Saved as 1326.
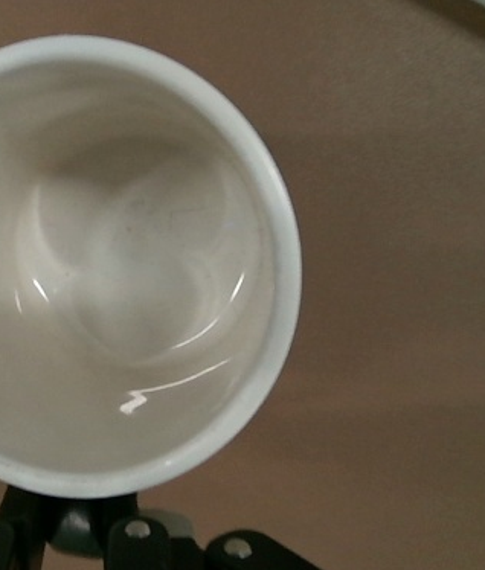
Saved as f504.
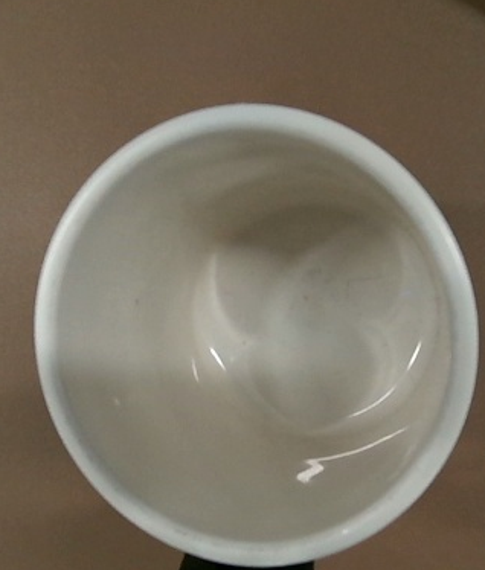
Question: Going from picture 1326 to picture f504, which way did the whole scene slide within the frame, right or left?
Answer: Right.

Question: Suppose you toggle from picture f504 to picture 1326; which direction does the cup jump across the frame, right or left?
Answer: Left.

